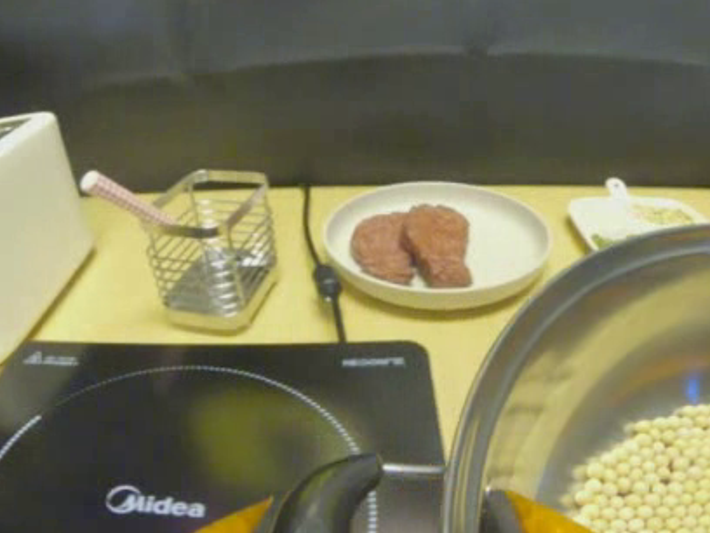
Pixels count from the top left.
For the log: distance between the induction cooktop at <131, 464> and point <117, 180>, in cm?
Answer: About 51.3 cm, straight-line.
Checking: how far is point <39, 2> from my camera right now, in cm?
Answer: 52.4 cm from the camera.
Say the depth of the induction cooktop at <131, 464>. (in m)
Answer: The camera is 0.258 m from the induction cooktop at <131, 464>.
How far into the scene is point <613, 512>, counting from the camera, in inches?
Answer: That's 7.4 in.
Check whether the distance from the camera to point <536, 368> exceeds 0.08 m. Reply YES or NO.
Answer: YES.
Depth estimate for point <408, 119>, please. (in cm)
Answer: 62.0 cm, roughly.
